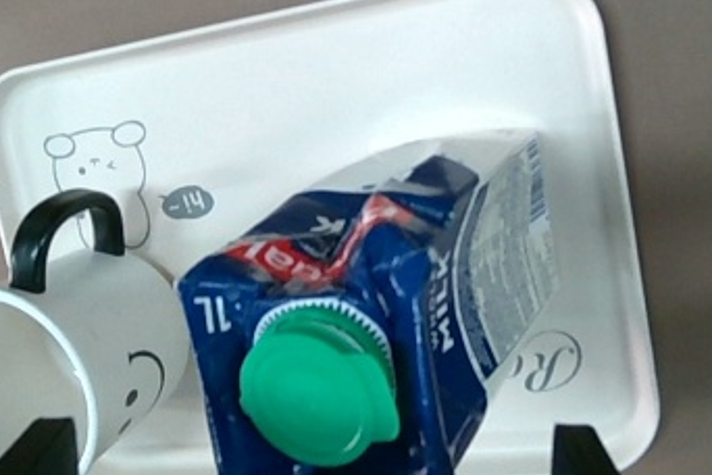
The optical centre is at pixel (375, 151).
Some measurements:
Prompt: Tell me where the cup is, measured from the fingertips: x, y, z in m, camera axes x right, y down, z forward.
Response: -0.107, 0.016, 0.159

